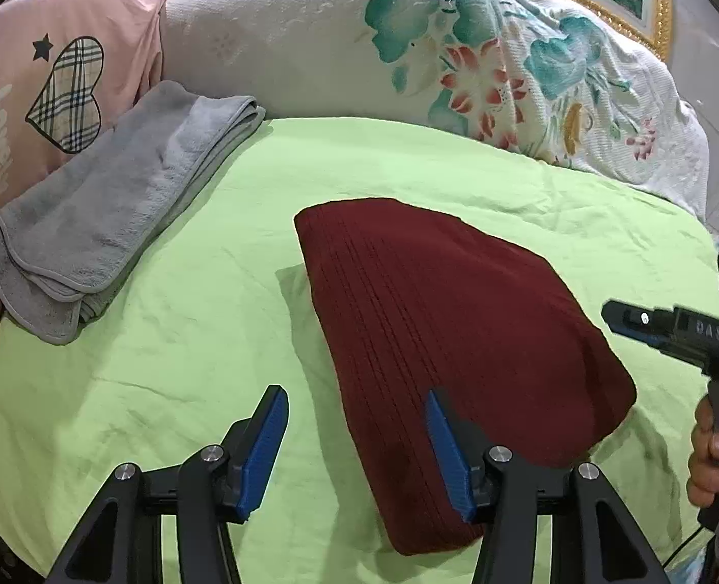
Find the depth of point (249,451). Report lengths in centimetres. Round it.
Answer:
The distance between the lens and point (249,451) is 8 cm.
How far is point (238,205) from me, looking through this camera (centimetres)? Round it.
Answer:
Measured from the camera, point (238,205) is 36 cm away.
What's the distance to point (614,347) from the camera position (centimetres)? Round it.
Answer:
The image puts point (614,347) at a depth of 27 cm.
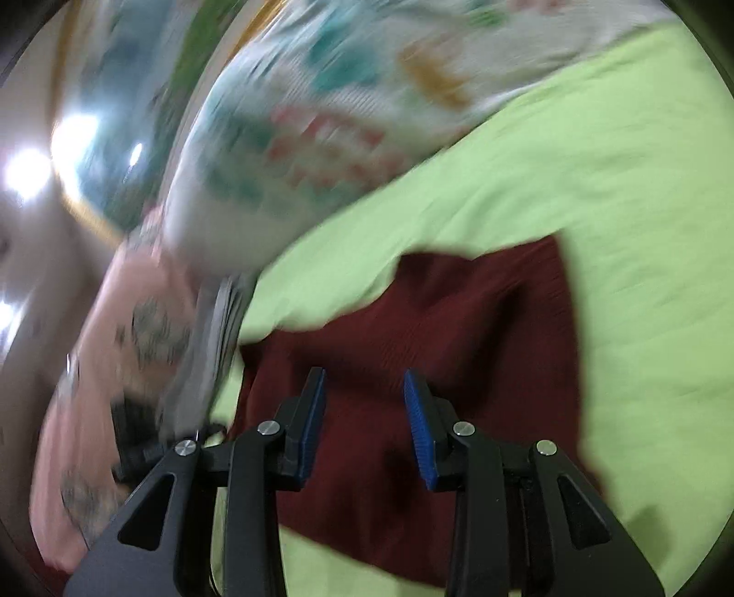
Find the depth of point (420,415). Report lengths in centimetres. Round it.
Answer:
The distance between the lens and point (420,415) is 9 cm.
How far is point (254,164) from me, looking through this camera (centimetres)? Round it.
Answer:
Measured from the camera, point (254,164) is 43 cm away.
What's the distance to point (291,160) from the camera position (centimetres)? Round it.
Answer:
The image puts point (291,160) at a depth of 42 cm.
